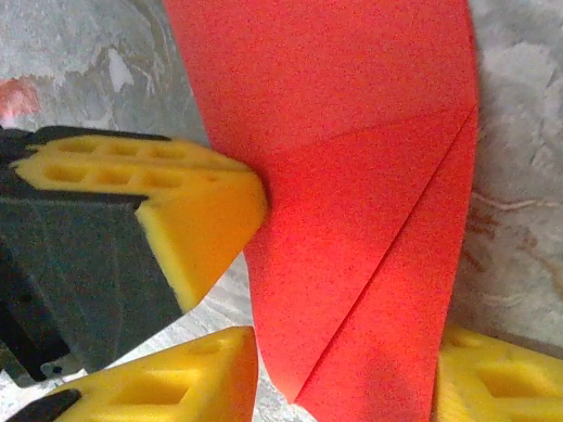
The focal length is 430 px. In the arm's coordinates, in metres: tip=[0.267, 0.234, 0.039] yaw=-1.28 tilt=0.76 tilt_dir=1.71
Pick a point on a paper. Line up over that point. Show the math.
Paper: at (323, 36)
Going straight down, the gripper lands at: (394, 300)
Error right in the image ≈ -0.022 m
Error up in the image ≈ 0.064 m
Image right, in the arm's axes = (cos(yaw), sin(yaw)) = (cos(-1.28), sin(-1.28)) = (0.287, -0.958)
Image up, in the arm's axes = (-sin(yaw), cos(yaw)) = (0.958, 0.287)
Move = error right × image right + error up × image up = -0.022 × (0.287, -0.958) + 0.064 × (0.958, 0.287) = (0.055, 0.039) m
New position = tip + move = (0.267, 0.234) + (0.055, 0.039) = (0.322, 0.273) m
Distance to move = √(0.055² + 0.039²) = 0.067 m
Lined up before the move (within 0.02 m)? 0.067 ≥ 0.02, so no
